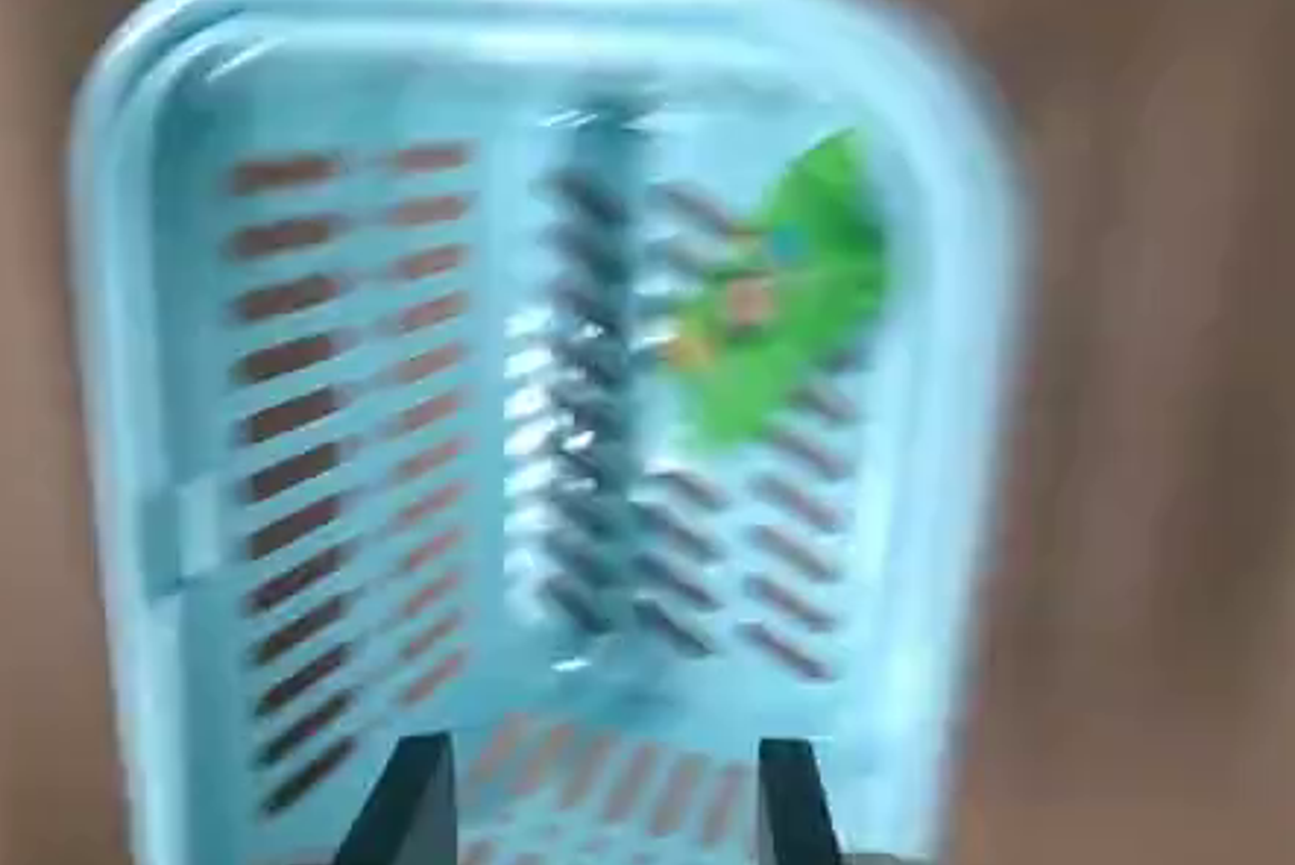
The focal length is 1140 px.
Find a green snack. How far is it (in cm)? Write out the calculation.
Pixel: (795, 294)
Endpoints: (694, 424), (866, 194)
Span in the image = sqrt((866 - 694)**2 + (424 - 194)**2) = 287 px
Physical span ~ 10.6 cm
Distance from the camera = focal length * physical span / span in the image = 1140 * 10.6 / 287 = 42.1 cm
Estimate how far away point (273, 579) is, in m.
0.368
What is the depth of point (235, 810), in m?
0.368
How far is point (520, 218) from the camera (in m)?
0.451
